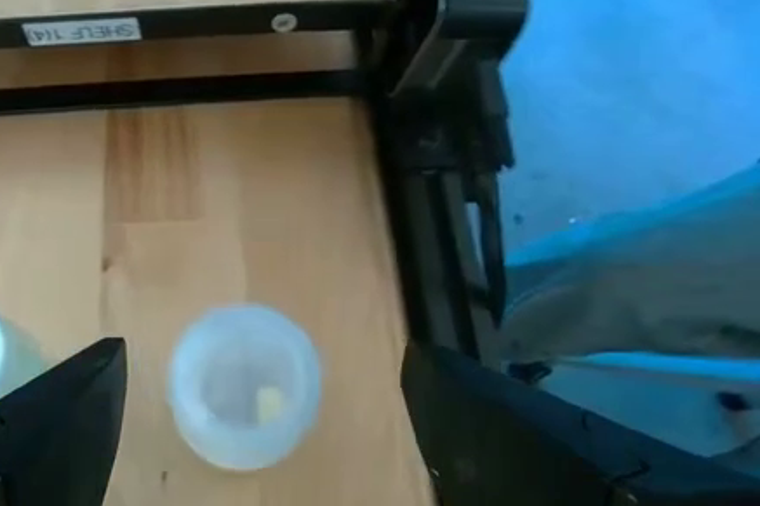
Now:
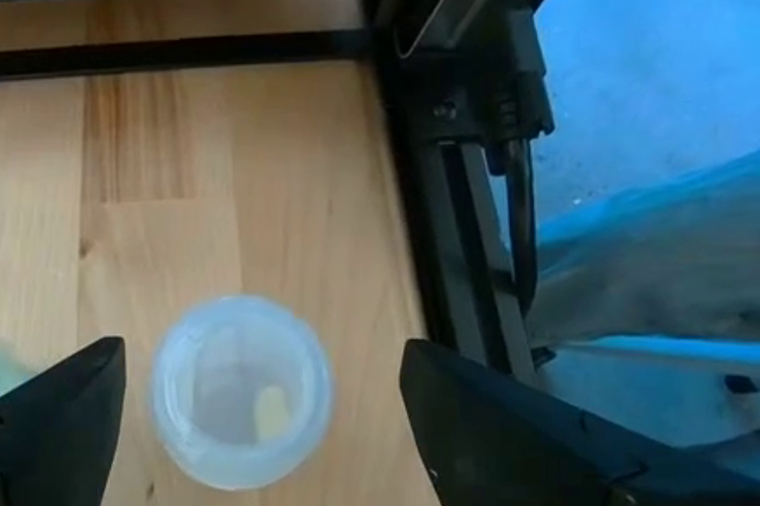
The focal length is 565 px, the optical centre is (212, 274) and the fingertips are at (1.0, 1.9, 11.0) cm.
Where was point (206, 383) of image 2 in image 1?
[214, 380]
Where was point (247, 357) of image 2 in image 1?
[250, 358]
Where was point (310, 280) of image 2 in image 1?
[307, 292]
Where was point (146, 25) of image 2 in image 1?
[163, 65]
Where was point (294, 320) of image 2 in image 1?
[291, 327]
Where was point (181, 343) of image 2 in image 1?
[193, 345]
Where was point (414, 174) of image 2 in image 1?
[401, 199]
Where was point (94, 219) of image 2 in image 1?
[115, 237]
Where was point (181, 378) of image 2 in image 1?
[193, 375]
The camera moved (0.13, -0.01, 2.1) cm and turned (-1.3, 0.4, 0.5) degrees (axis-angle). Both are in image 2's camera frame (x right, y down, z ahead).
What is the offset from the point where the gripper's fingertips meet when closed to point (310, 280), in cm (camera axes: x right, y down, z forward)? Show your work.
Same point in image 1: (307, 292)
Lens distortion: small
With the camera's turn undone = (307, 292) rotated by (1.3, -0.4, -0.5) degrees = (303, 278)
Shift in x = 303 − 310 = -7 px, too small to triangulate
Estimated depth ≈ 16.3 cm
Right of the camera = (x − centre x) × depth / focal length = (310 − 212) × 16.3 / 565 = 2.8 cm
Down from the camera = (y − centre y) × depth / focal length = (280 − 274) × 16.3 / 565 = 0.2 cm
Offset = (right, down, depth) − fingertips = (2.8, 0.2, 16.3) − (1.0, 1.9, 11.0) = (1.8, -1.7, 5.3) cm
Between the fingers? no
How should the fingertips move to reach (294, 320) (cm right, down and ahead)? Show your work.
Same point in image 1: (291, 327)
Lens distortion: small
With the camera's turn undone = (291, 327) rotated by (1.3, -0.4, -0.5) degrees = (287, 313)
Shift in x = 287 − 294 = -7 px, too small to triangulate
Estimated depth ≈ 9.7 cm
Right of the camera = (x − centre x) × depth / focal length = (294 − 212) × 9.7 / 565 = 1.4 cm
Down from the camera = (y − centre y) × depth / focal length = (320 − 274) × 9.7 / 565 = 0.8 cm
Offset = (right, down, depth) − fingertips = (1.4, 0.8, 9.7) − (1.0, 1.9, 11.0) = (0.4, -1.1, -1.3) cm
Between the fingers? maybe
